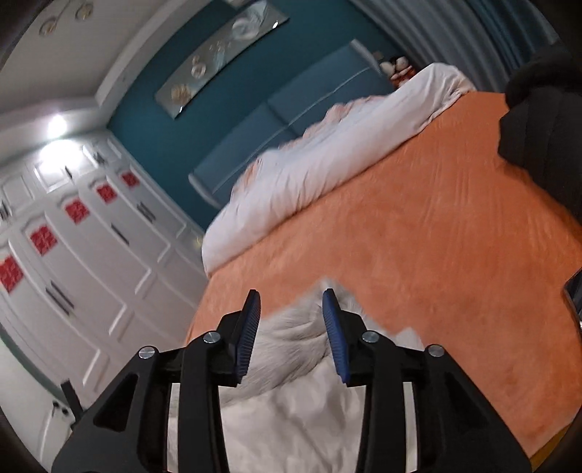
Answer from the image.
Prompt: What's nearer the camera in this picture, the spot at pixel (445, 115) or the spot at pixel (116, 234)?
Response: The spot at pixel (445, 115)

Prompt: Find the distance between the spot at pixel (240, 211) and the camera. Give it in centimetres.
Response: 108.7 centimetres

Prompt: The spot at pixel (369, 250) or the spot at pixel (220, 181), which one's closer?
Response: The spot at pixel (369, 250)

